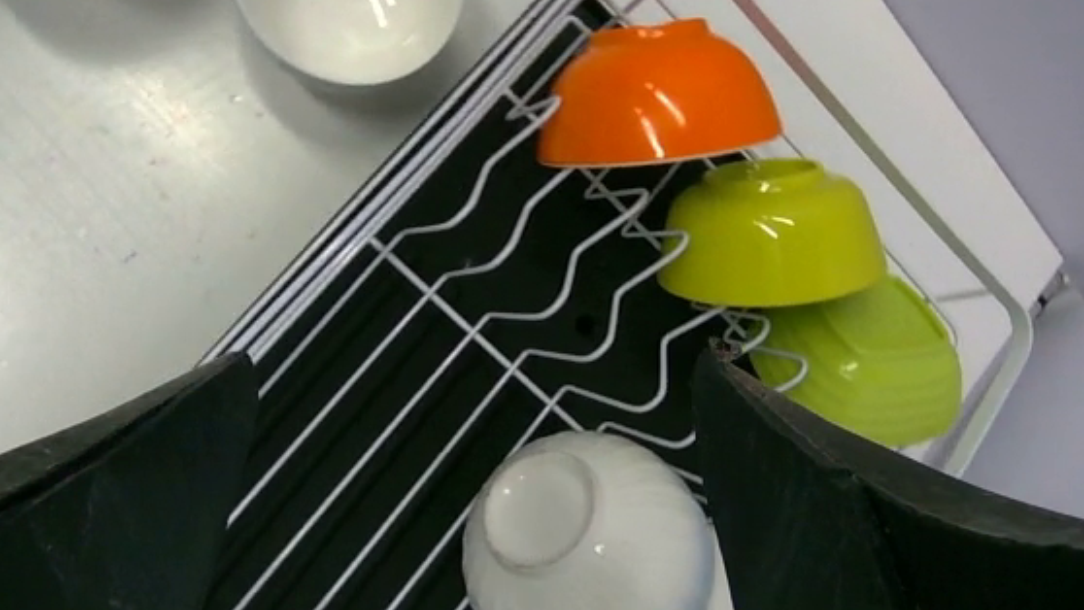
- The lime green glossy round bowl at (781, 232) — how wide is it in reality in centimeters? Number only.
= 9
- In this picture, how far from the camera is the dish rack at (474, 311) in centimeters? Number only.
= 40
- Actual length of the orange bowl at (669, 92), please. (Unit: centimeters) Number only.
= 9
